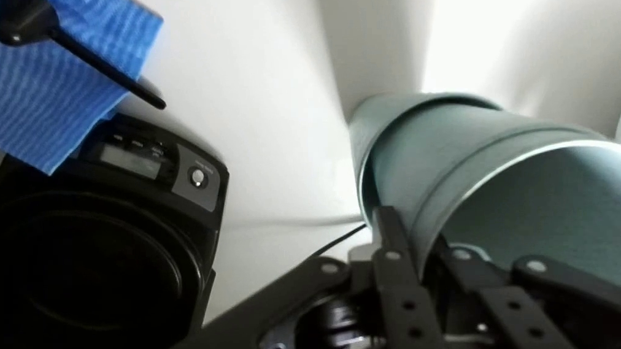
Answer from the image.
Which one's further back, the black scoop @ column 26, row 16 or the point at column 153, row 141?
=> the point at column 153, row 141
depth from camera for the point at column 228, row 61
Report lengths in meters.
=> 0.320 meters
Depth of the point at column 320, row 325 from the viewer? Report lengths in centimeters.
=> 12.1 centimeters
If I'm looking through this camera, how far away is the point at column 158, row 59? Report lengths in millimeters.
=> 318 millimeters
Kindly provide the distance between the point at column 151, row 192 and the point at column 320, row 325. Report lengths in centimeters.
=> 23.4 centimeters
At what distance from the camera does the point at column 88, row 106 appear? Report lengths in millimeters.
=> 309 millimeters
